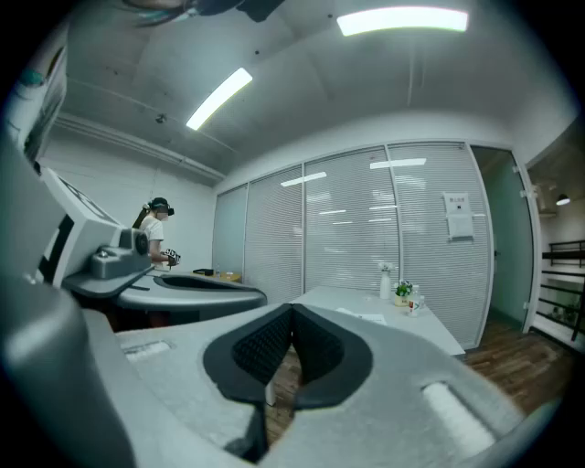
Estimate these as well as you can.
distance camera point (273,220)
Roughly is fine. Answer in a sentence.
=> That's 7 ft.
If I drew a straight line from point (273,220) to point (345,144), how long would it be? Roughly is fine. Tell me briefly.
=> roughly 5 ft
how about point (413,196), is it farther than 6 ft from the camera
True or false?
=> False.
Say the depth of point (258,252). Roughly is fine. Tell me briefly.
=> Looks like 7 ft.
Tell me how far into the scene point (345,269) sits, measured from the camera. Roughly is fine. Tell me briefly.
=> About 5 ft.
the depth at point (275,249)? Roughly is fine. Tell me briefly.
=> Estimated at 6 ft.
Tell me how far into the scene point (272,284) sits, measured from the camera. Roughly is fine. Tell me briefly.
=> Approximately 6 ft.
Let me know the depth of point (345,144). Roughly is fine. Tell me briefly.
=> Somewhere near 5 ft.
